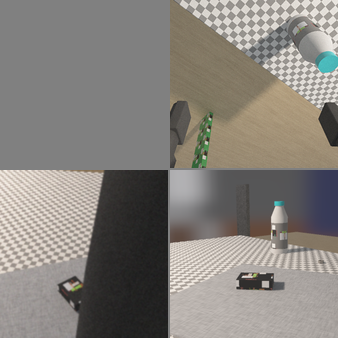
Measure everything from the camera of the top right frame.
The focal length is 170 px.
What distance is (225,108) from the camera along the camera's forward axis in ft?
4.892

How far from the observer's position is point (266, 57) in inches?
16.84

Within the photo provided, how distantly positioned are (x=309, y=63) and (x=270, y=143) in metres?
1.571

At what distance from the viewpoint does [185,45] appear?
1.102 meters

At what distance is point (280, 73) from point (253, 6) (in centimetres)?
18.3

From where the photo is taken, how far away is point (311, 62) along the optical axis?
295mm

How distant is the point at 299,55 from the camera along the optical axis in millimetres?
433

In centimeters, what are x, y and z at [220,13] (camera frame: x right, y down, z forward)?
(-6.9, -14.5, 35.4)

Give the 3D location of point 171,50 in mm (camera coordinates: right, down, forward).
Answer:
(-550, -222, 1117)

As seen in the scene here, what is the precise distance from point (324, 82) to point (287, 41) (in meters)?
0.174

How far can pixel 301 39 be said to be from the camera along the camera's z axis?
1.000 feet

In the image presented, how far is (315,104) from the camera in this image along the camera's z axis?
21.49 inches

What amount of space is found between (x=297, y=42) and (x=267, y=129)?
1.499 meters

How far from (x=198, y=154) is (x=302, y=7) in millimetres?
1199

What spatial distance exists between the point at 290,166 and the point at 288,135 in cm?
67.4

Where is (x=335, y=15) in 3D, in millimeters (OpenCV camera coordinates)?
(170, -145, 380)

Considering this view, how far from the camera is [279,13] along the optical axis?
0.366m

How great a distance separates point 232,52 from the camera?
116.7 centimetres
